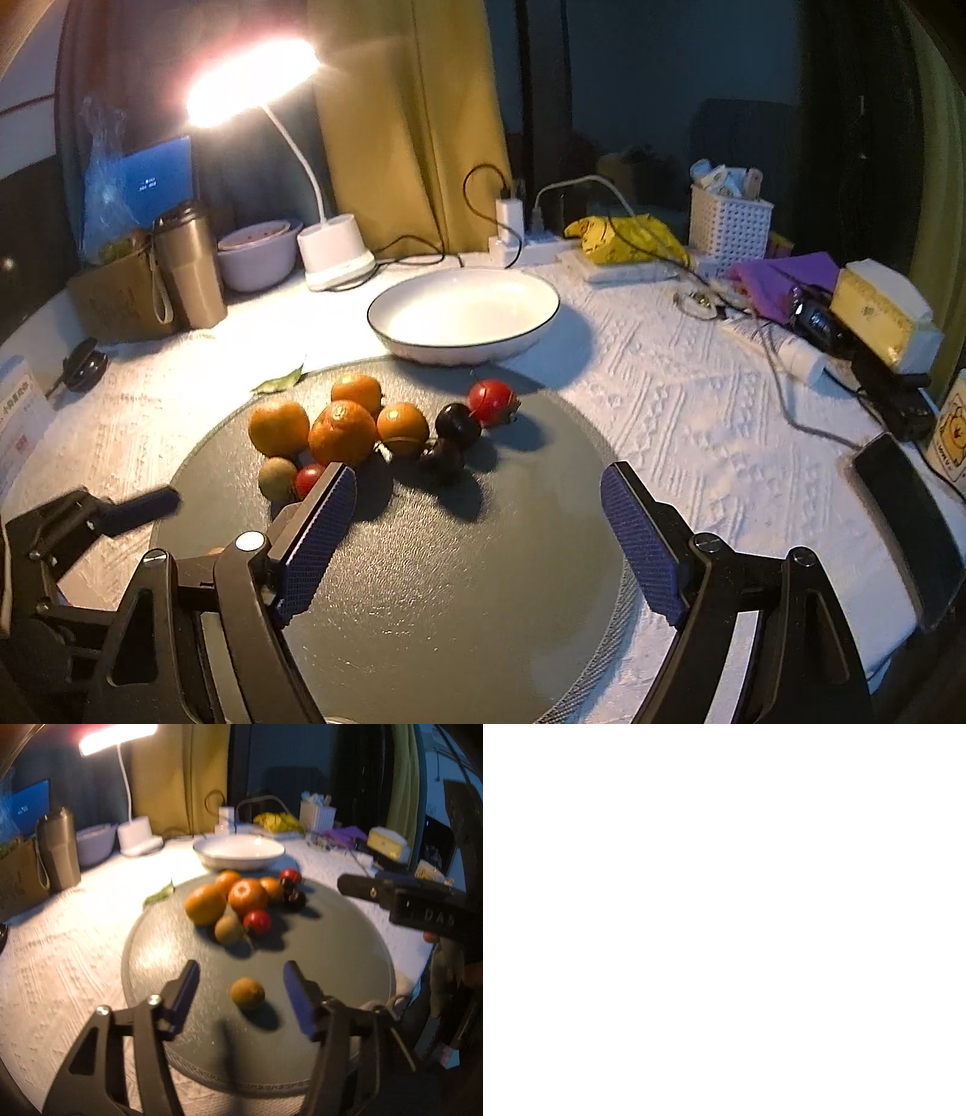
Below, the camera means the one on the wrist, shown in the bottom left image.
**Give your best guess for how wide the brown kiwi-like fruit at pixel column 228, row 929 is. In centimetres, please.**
2.6 centimetres

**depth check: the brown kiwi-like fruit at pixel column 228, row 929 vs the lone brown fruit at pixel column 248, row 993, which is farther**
the brown kiwi-like fruit

